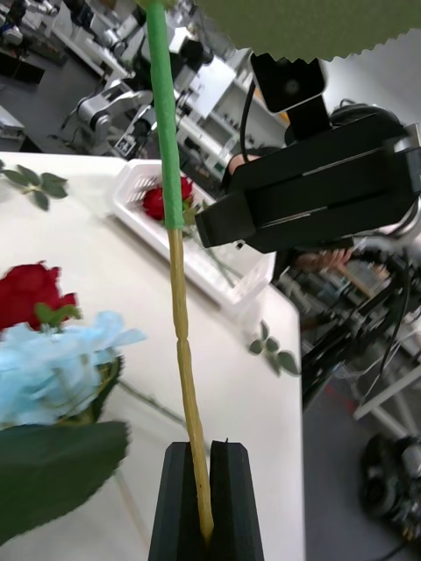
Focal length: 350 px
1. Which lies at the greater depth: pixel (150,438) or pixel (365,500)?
pixel (365,500)
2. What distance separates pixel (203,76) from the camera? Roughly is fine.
approximately 273 centimetres
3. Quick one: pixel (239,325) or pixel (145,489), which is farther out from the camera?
pixel (239,325)
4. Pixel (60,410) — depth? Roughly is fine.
approximately 26 centimetres
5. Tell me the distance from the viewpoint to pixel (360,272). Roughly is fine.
approximately 300 centimetres
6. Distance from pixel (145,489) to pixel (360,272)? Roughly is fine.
approximately 302 centimetres
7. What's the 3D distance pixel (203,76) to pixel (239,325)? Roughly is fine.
approximately 265 centimetres
